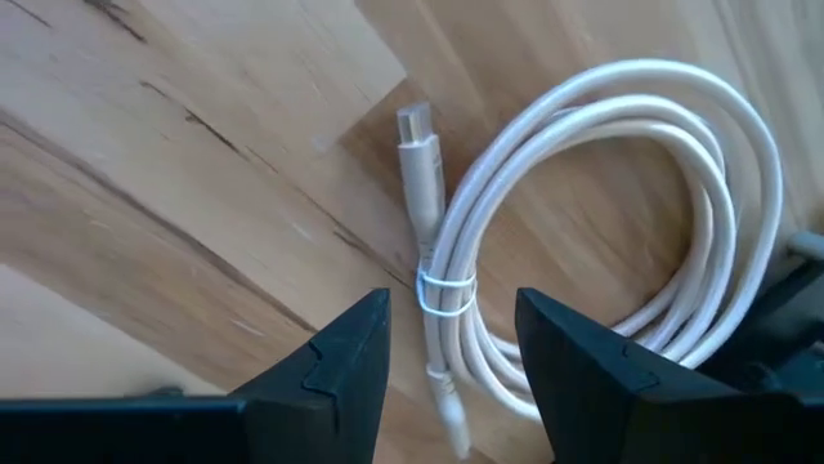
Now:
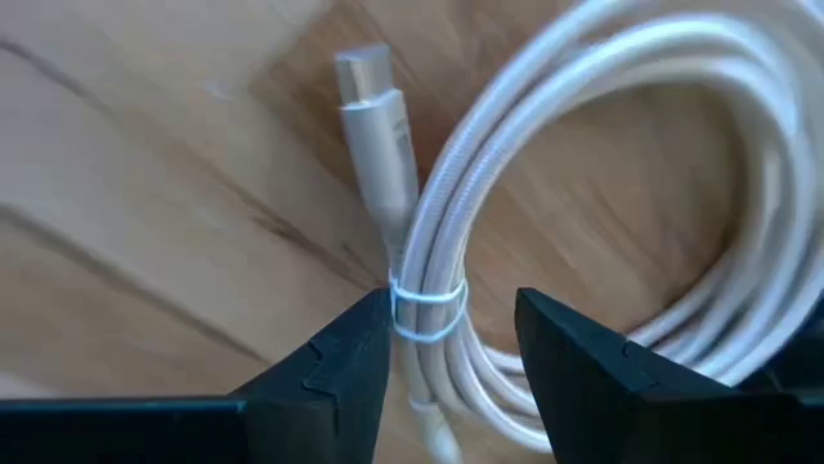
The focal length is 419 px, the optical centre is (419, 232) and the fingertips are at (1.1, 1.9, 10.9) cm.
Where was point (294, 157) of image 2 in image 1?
[367, 190]
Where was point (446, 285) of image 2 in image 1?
[463, 274]
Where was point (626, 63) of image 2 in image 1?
[598, 126]
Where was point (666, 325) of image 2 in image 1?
[641, 320]
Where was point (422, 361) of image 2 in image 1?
[441, 336]
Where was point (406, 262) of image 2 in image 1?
[435, 257]
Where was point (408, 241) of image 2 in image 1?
[437, 242]
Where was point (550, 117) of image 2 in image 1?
[545, 156]
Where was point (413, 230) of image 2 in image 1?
[441, 234]
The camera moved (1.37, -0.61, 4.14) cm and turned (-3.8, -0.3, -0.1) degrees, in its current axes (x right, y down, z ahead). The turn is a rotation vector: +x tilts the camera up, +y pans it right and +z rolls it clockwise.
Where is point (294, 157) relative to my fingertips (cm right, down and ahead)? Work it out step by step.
Match in image 1: (367, 190)
Lens distortion: small
With the camera's turn undone = (367, 190) rotated by (3.8, 0.3, 0.1) degrees = (369, 162)
Shift in x = 369 - 294 = 75 px
Pixels from centre = 369 - 419 = -50 px
Depth = (focal length · move right - pixels from centre · move ahead) / shift = (419 · 1.37 - (-50) · 4.14) / 75 = (574.03 - (-207)) / 75 = 781.03 / 75 = 10.4 cm
Right of the camera = (x - centre x) · depth / focal length = (294 - 419) · 10.4 / 419 = -3.1 cm
Down from the camera = (y - centre y) · depth / focal length = (157 - 232) · 10.4 / 419 = -1.9 cm
From the fingertips = (right, down, depth) - fingertips = (-3.1, -1.9, 10.4) - (1.1, 1.9, 10.9) = (-4.2, -3.8, -0.5) cm
Between the fingers? no
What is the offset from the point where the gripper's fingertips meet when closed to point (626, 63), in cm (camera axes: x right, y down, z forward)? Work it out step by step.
Match in image 1: (598, 126)
Lens distortion: small
With the camera's turn undone = (598, 126) rotated by (3.8, 0.3, 0.1) degrees = (604, 96)
Shift in y = 96 - 63 = 33 px
Pixels from centre = 96 - 232 = -136 px
Depth = (focal length · move down - pixels from centre · move ahead) / shift = (419 · (-0.61) - (-136) · 4.14) / 33 = (-255.59 - (-563.04)) / 33 = 307.45 / 33 = 9.3 cm
Right of the camera = (x - centre x) · depth / focal length = (626 - 419) · 9.3 / 419 = 4.6 cm
Down from the camera = (y - centre y) · depth / focal length = (63 - 232) · 9.3 / 419 = -3.8 cm
From the fingertips = (right, down, depth) - fingertips = (4.6, -3.8, 9.3) - (1.1, 1.9, 10.9) = (3.5, -5.7, -1.6) cm
Between the fingers? no
